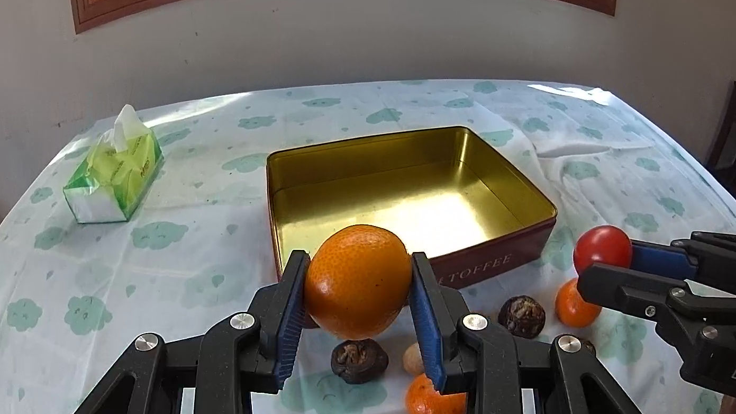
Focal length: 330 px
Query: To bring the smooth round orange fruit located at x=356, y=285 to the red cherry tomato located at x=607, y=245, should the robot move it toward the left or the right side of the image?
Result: Right
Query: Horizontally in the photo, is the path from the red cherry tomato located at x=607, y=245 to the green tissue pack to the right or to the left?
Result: Left
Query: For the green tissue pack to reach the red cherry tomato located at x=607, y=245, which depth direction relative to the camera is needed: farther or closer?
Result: Closer
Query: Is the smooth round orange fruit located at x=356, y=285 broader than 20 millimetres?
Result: Yes
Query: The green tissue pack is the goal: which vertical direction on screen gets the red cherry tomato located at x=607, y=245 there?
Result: Up
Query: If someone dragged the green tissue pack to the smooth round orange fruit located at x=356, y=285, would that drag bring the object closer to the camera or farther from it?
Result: Closer
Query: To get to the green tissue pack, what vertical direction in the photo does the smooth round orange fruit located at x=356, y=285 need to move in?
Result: Up
